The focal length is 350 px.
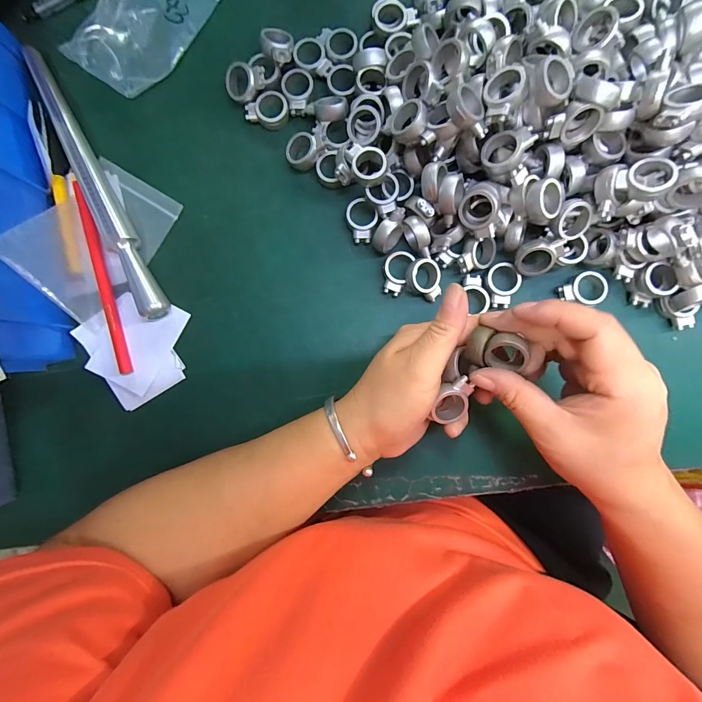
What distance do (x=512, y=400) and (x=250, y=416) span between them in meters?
0.188

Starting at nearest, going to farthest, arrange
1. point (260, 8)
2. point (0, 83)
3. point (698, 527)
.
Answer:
point (698, 527), point (0, 83), point (260, 8)

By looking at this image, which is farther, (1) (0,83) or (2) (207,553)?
(1) (0,83)

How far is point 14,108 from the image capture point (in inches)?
10.15

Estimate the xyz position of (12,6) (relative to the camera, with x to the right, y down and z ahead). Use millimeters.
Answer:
(-268, -272, 273)

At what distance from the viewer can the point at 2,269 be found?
222 millimetres

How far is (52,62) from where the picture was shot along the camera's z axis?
0.280 meters

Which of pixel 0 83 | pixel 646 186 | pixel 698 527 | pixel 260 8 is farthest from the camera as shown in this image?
pixel 260 8

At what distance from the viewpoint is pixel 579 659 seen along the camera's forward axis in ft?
0.557

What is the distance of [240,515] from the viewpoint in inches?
8.12

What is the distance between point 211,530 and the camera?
0.202m

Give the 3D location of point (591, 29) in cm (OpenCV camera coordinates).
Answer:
(16.8, -22.5, 24.2)

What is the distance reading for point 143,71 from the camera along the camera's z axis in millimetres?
278

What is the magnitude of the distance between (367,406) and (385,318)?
96mm

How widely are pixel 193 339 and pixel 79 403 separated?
100 millimetres

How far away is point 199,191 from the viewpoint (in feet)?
0.919

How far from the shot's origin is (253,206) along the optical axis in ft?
0.910

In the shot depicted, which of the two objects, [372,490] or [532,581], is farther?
[372,490]

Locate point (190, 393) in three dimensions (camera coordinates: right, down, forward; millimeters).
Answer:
(-129, 34, 277)

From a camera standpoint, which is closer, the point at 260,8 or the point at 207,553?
the point at 207,553

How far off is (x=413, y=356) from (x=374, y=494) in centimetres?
13.2

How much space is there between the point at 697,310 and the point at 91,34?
512 mm

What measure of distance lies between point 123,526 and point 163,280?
17.4cm
